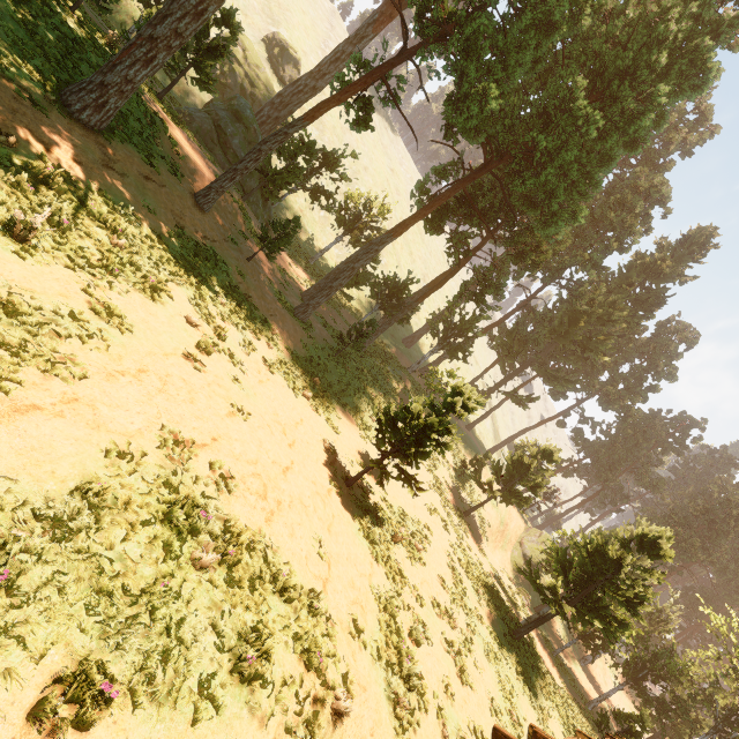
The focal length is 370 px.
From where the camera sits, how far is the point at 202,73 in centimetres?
2016

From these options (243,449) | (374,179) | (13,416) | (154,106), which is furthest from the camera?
(374,179)

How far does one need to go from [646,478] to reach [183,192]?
6575cm

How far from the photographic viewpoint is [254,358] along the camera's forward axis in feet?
48.3

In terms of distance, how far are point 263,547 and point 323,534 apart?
10.1 ft

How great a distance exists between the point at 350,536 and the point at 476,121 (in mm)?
17777

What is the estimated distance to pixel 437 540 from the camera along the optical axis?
1898cm

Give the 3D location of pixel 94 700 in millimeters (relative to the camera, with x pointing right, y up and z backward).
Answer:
(-2745, -3298, -3684)

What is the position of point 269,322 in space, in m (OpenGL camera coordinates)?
(-5.06, 2.37, -18.72)

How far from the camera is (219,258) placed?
16.7 m

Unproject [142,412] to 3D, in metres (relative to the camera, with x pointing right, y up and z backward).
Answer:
(-4.34, -0.83, -7.06)

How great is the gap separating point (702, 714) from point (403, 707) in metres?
61.5

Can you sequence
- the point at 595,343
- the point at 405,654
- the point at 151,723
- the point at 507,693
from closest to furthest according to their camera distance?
the point at 151,723
the point at 405,654
the point at 507,693
the point at 595,343

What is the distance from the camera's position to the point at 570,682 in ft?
89.8

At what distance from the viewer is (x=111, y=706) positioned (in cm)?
378

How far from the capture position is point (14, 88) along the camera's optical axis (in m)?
10.0

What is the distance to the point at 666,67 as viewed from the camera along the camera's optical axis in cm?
1838

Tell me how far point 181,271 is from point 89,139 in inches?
190

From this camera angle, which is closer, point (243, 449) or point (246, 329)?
point (243, 449)

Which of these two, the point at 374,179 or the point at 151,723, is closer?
the point at 151,723

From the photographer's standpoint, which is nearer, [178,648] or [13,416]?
[178,648]

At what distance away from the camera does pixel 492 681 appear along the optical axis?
14000 mm

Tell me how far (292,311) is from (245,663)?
64.8 feet
